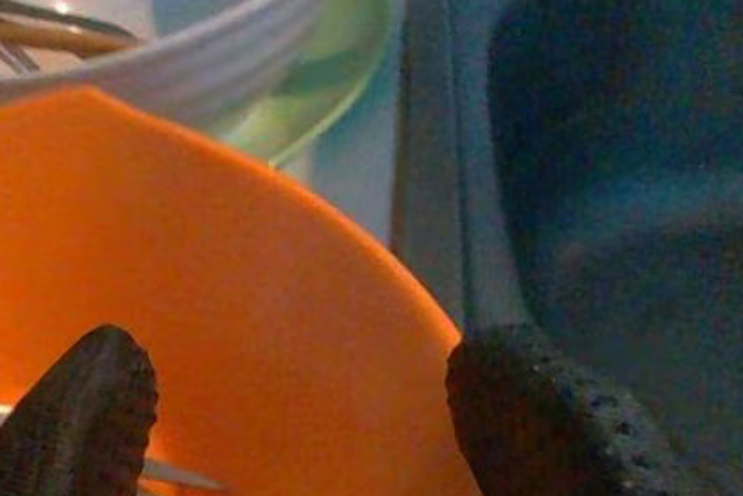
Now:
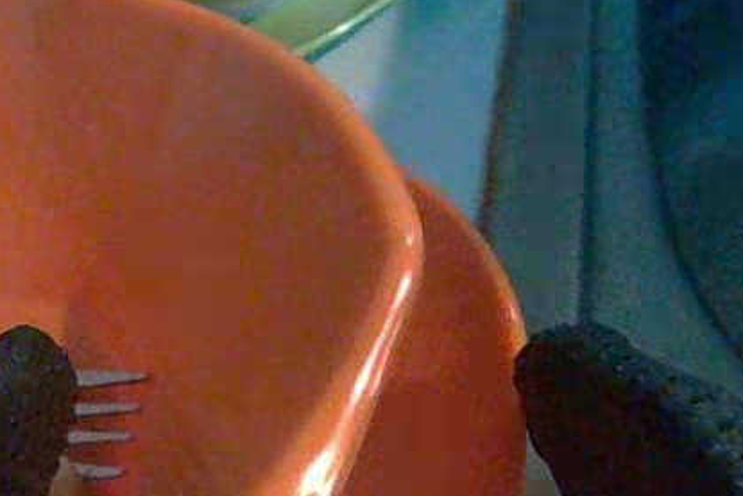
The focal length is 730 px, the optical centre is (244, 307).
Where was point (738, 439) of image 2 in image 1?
on the gripper
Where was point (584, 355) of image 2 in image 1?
on the gripper
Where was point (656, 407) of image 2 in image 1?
on the gripper
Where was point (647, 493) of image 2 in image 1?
on the gripper
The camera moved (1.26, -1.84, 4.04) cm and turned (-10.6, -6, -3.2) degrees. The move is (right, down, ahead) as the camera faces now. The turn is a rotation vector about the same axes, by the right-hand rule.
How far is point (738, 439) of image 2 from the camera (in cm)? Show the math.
In image 1: it moves with the camera, so can't triangulate
Depth by eye ≈ 6.8 cm
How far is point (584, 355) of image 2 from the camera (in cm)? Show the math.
In image 1: it moves with the camera, so can't triangulate
Depth by eye ≈ 8.8 cm
